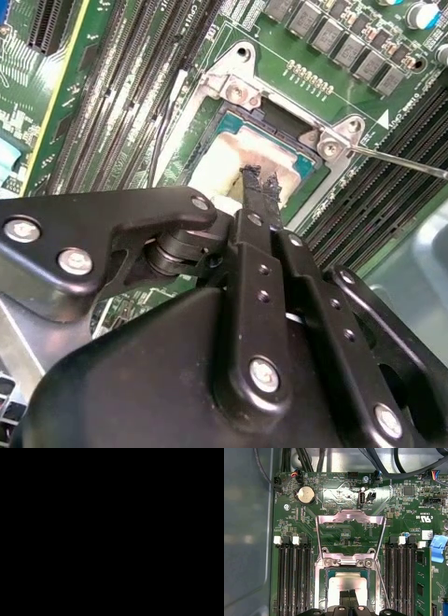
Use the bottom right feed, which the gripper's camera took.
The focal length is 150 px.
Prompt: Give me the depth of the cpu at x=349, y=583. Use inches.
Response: 6.6 in.

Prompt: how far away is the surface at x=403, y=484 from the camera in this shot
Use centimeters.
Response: 18.3 cm.

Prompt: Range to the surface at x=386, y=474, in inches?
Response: 6.5 in.

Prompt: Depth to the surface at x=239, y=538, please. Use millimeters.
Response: 126 mm.

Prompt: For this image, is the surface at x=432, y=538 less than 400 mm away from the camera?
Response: Yes.

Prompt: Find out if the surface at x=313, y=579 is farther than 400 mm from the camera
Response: No.

